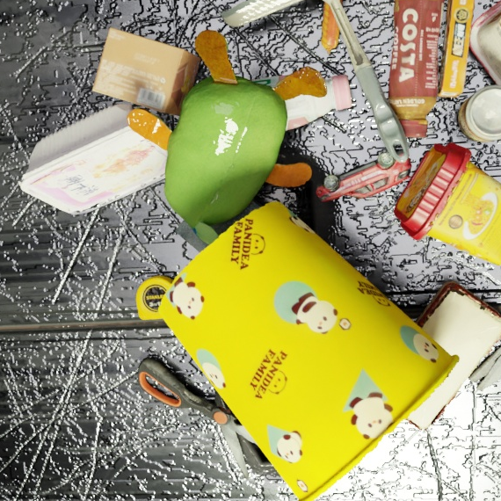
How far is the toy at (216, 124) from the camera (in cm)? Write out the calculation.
Opposite edges: (164, 193), (326, 91)
True size ≈ 21.6 cm
Size in pixels = √((326 - 164)² + (193 - 91)²) = 191 px
Focal length ≈ 810 px
Depth = focal length · true size / size in pixels = 810 · 21.6 / 191 = 91.6 cm
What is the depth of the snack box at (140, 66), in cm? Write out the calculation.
Opposite edges: (100, 58), (192, 85)
True size ≈ 11.5 cm
Size in pixels = √((192 - 100)² + (85 - 58)²) = 96 px
Depth = focal length · true size / size in pixels = 810 · 11.5 / 96 = 97.0 cm
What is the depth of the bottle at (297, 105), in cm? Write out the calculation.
Opposite edges: (255, 81), (351, 105)
True size ≈ 12.0 cm
Size in pixels = √((351 - 255)² + (105 - 81)²) = 99 px
Depth = focal length · true size / size in pixels = 810 · 12.0 / 99 = 98.2 cm
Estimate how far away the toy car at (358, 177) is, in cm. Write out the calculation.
Opposite edges: (320, 198), (409, 160)
True size ≈ 11.7 cm
Size in pixels = √((409 - 320)² + (198 - 160)²) = 97 px
Depth = focal length · true size / size in pixels = 810 · 11.7 / 97 = 97.7 cm
